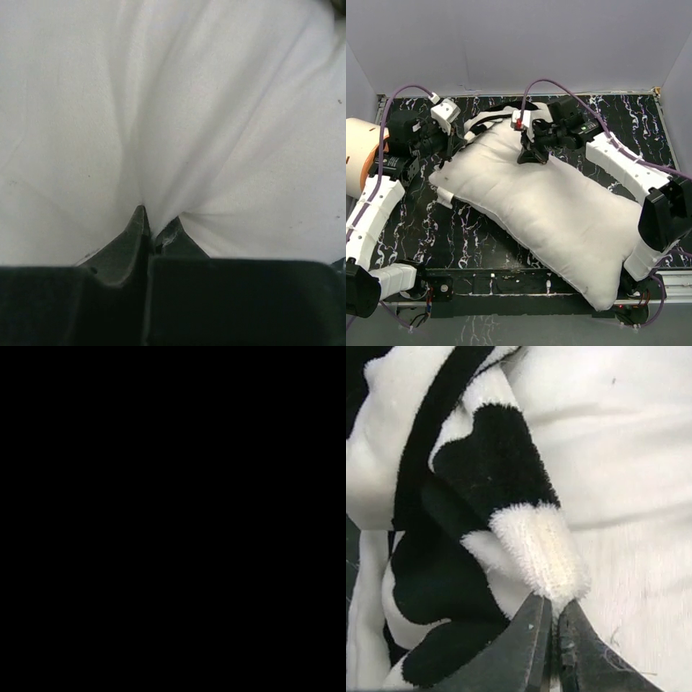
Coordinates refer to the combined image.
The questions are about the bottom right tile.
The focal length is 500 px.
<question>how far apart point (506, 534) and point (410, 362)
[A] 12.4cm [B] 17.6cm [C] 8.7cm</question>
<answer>[C]</answer>
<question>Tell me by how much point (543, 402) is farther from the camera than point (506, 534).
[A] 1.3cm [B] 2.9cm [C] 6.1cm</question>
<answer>[C]</answer>
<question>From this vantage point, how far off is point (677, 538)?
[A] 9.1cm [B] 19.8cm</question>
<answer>[B]</answer>
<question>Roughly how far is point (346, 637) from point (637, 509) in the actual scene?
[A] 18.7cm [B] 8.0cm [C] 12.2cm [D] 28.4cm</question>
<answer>[D]</answer>
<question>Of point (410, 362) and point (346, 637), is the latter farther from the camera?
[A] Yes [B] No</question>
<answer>[A]</answer>
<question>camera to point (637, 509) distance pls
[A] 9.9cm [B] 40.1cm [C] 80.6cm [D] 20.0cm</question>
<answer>[D]</answer>
